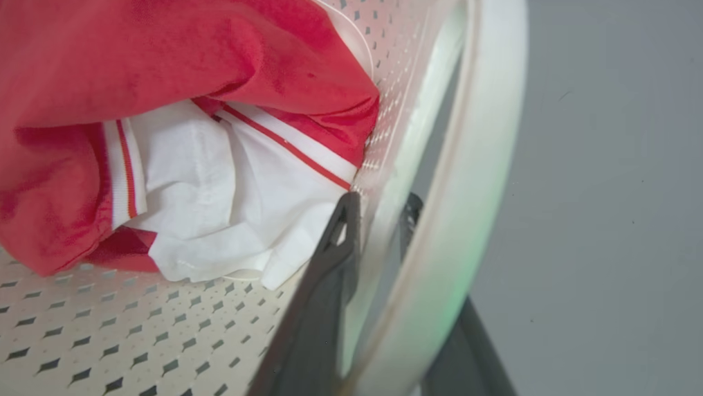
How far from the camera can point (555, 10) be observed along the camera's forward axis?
42.3 centimetres

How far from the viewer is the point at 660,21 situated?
0.425 metres

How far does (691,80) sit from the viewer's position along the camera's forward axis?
428mm

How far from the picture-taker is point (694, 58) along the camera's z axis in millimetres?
426

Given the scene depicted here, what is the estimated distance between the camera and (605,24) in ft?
1.396

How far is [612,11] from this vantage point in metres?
0.425

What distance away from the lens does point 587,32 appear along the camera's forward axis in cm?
42.4

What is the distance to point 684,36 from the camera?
425mm
